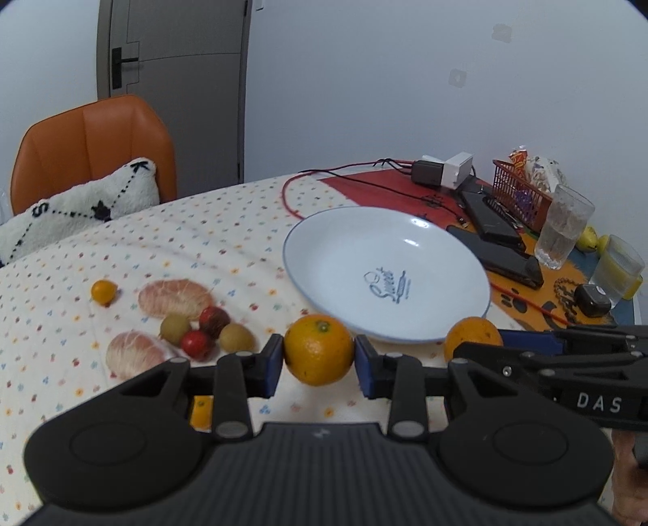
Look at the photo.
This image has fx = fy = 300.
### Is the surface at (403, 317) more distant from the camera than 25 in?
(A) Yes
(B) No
B

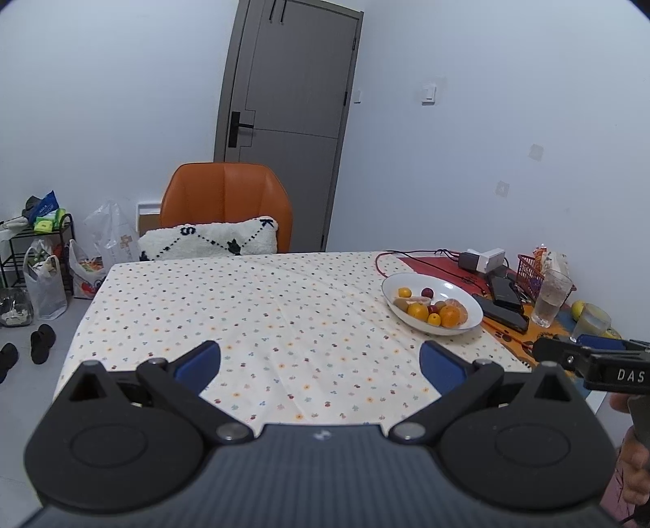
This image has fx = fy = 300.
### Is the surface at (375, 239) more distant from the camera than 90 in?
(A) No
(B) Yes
A

